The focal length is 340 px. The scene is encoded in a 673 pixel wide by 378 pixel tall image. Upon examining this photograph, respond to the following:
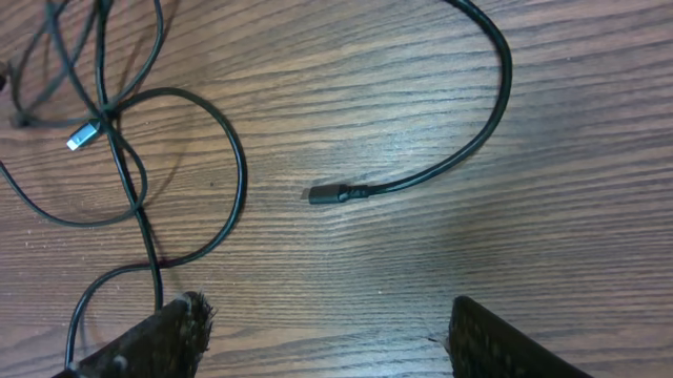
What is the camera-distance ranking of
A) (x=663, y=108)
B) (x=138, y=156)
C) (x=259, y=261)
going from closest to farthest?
(x=663, y=108)
(x=259, y=261)
(x=138, y=156)

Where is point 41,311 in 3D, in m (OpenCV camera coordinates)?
(-0.240, 0.102, 0.278)

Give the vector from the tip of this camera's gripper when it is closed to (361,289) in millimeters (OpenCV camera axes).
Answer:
(17, 25, 105)

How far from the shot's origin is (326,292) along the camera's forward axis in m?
0.206

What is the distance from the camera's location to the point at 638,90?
0.157m

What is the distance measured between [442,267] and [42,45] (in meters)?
0.330

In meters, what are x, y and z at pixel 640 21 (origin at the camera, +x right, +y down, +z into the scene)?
(0.141, -0.076, 0.155)

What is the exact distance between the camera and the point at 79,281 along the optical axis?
0.264m

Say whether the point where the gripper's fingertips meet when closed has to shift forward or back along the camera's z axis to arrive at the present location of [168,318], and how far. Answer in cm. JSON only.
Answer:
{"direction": "back", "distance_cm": 1.9}

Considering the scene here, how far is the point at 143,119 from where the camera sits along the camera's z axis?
23.7 centimetres

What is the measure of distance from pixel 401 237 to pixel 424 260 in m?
0.018

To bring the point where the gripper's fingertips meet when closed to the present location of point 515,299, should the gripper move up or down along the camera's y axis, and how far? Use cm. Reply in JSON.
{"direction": "down", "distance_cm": 2.4}

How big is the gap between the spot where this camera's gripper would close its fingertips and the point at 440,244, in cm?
10.8

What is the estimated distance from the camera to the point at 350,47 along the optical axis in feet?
0.633

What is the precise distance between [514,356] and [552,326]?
13.8 centimetres

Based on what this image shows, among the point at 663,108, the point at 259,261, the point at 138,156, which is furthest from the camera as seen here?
the point at 138,156

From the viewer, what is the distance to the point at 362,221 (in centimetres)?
19.7

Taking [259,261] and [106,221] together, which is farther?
[106,221]

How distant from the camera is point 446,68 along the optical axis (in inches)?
7.07

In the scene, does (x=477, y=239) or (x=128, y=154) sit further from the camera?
(x=128, y=154)

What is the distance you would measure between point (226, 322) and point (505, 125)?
0.208 m

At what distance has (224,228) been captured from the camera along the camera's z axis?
0.725 ft

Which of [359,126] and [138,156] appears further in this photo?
[138,156]

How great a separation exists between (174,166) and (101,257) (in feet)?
0.321

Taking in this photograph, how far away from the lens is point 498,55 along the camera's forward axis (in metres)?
0.172

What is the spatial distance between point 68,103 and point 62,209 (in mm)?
82

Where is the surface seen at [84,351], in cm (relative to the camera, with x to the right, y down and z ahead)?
(-19.7, 13.0, 26.7)
